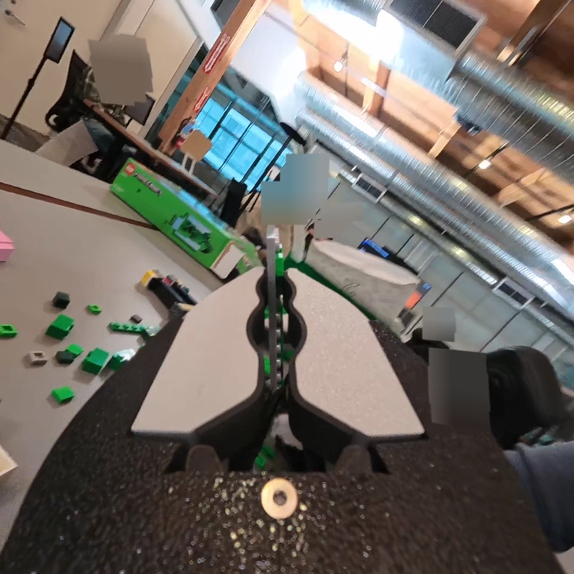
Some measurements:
Out of pixel (x=365, y=348) and the grey table at (x=37, y=268), the one further from the camera is the grey table at (x=37, y=268).
How much farther pixel (x=159, y=4) is than the green box at (x=175, y=218) from the camera: 301 cm.
A string stretched from pixel (x=185, y=239) to the green box at (x=175, y=218) would measure 5 cm.
The grey table at (x=37, y=268) and pixel (x=59, y=321) sit about 8 cm from each other.
In camera coordinates, pixel (x=185, y=239) has a depth of 58 cm.
Looking at pixel (x=9, y=47) and pixel (x=59, y=321), the camera sits closer to pixel (x=59, y=321).
In camera coordinates, pixel (x=169, y=409) has a depth of 7 cm.
The camera is separated from pixel (x=68, y=17) by 300 cm.
